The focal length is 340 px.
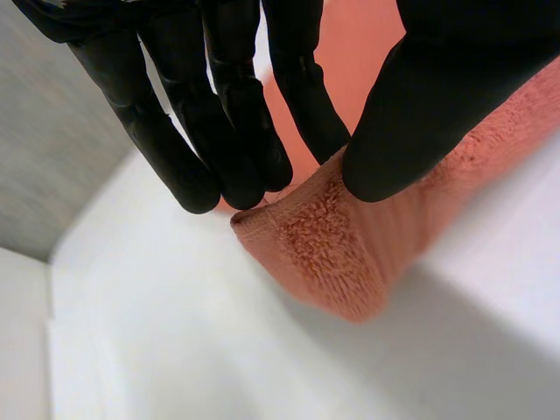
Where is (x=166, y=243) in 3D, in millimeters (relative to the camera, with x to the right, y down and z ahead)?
(-139, 38, 419)

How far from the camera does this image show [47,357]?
17.23 inches

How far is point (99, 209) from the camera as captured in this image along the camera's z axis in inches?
23.12

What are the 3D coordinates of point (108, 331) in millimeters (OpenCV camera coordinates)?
(-200, 138, 397)

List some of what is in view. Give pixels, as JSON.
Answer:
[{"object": "towel", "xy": [341, 254]}]

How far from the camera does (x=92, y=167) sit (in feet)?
1.926

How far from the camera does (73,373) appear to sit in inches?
15.57

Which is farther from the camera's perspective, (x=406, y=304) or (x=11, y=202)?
(x=11, y=202)

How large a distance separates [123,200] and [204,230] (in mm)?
231

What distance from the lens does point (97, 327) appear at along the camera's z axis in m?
0.414

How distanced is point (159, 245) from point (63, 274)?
0.788 ft

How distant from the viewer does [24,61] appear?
47.2 centimetres

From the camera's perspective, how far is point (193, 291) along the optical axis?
348 millimetres

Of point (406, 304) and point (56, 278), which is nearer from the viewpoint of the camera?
point (406, 304)

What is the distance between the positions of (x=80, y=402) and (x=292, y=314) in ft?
0.882

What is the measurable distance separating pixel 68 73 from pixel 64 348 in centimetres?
38.9

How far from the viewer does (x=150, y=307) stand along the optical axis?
374 millimetres

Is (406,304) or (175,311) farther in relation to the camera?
(175,311)
